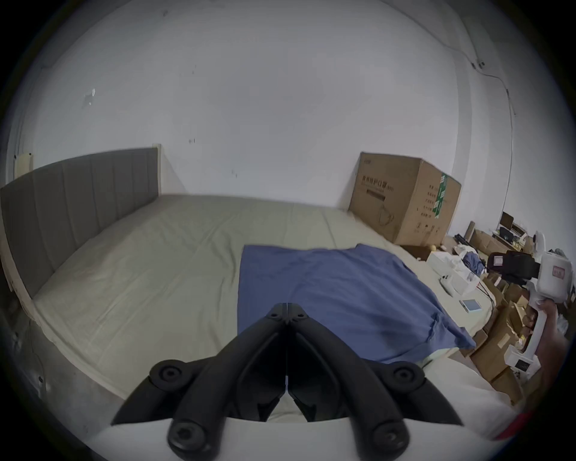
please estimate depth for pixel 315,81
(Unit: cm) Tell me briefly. Estimated at 90.5 cm.
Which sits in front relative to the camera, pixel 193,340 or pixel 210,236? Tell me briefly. Pixel 193,340, I think.
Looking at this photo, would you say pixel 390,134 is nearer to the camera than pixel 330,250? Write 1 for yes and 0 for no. 0
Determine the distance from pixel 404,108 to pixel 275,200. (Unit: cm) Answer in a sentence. It comes to 145.9 cm.
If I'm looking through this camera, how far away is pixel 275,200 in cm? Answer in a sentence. Its depth is about 124.4 cm.
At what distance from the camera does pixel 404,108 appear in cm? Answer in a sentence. I'd say 103.1 cm.
